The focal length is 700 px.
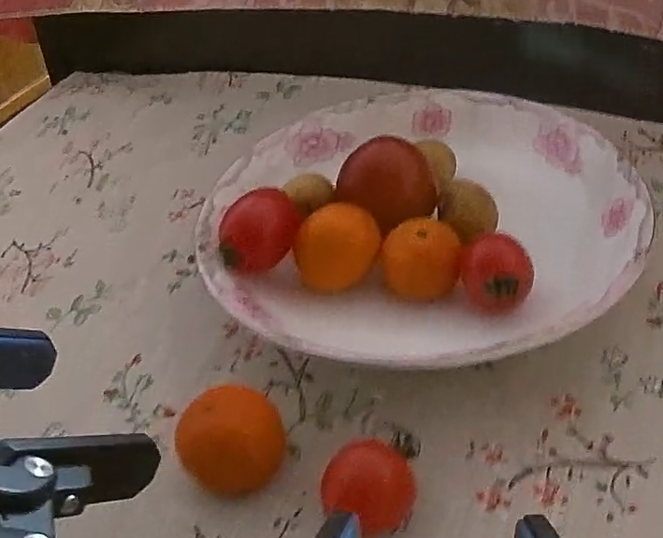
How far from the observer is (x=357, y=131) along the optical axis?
34.2 centimetres

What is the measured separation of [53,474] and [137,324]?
6.13 inches

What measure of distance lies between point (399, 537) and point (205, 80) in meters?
0.354

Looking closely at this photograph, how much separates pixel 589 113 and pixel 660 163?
2.10 inches

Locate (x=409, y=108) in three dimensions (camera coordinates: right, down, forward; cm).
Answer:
(3.7, -8.1, 34.3)

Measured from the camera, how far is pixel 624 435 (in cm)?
21.3

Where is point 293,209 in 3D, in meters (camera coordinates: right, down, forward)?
(-0.015, -0.023, 0.271)

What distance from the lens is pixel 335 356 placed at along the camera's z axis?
8.54 inches

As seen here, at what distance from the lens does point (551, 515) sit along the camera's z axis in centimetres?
19.7

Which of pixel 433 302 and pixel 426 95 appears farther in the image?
pixel 426 95

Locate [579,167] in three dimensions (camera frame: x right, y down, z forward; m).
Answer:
(0.109, -0.048, 0.298)

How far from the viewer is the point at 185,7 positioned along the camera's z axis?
443mm

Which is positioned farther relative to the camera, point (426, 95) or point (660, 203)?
point (426, 95)

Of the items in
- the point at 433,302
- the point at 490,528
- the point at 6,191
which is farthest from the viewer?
the point at 6,191

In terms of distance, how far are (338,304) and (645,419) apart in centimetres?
12.2

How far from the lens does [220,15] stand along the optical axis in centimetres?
44.1

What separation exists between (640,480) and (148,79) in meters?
0.421

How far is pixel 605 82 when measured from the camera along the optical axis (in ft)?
1.152

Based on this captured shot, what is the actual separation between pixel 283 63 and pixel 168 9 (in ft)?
0.303

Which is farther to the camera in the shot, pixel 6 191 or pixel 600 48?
pixel 6 191

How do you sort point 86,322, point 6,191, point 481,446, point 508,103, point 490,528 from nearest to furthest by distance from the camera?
point 490,528
point 481,446
point 86,322
point 508,103
point 6,191

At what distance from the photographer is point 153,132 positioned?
423 mm

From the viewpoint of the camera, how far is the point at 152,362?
0.275m
